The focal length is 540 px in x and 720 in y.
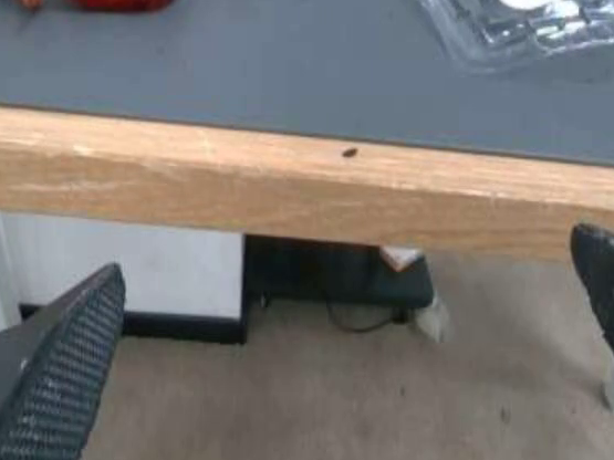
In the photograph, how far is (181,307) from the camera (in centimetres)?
113.2

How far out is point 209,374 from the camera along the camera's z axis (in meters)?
1.102

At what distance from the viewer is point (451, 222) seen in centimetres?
19.5

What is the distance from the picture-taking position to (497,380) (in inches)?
46.21

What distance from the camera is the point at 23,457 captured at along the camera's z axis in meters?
0.080

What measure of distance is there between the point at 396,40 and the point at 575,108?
87mm

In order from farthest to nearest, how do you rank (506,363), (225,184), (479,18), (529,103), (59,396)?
(506,363) > (479,18) > (529,103) > (225,184) > (59,396)

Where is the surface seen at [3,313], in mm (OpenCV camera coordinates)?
(-579, 120, 1016)

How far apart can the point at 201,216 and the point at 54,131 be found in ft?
0.185

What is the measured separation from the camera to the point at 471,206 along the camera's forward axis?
7.56 inches

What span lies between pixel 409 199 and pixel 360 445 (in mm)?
895

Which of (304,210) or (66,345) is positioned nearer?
(66,345)

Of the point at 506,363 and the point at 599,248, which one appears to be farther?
the point at 506,363

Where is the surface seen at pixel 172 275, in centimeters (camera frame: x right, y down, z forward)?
(-27.5, 7.0, 109.7)

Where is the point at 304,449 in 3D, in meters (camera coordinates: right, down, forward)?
(-0.004, 0.307, 1.010)

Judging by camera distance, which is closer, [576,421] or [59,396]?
[59,396]

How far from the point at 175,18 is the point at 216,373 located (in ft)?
2.959

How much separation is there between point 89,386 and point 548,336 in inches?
52.82

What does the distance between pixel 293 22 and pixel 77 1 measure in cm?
10.5

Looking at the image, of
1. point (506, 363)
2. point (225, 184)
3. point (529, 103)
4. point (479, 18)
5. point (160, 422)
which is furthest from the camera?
point (506, 363)

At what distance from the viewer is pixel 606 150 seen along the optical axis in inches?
8.58

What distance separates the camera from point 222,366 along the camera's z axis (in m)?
1.119

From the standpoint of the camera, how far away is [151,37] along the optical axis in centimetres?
24.4
